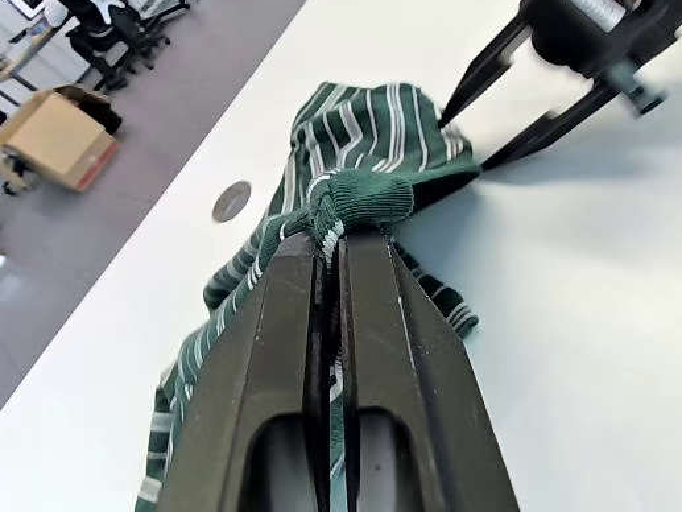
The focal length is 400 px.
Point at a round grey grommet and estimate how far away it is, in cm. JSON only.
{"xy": [235, 195], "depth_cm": 43.4}
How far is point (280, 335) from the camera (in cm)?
6.1
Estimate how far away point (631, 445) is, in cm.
16.7
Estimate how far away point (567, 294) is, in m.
0.210
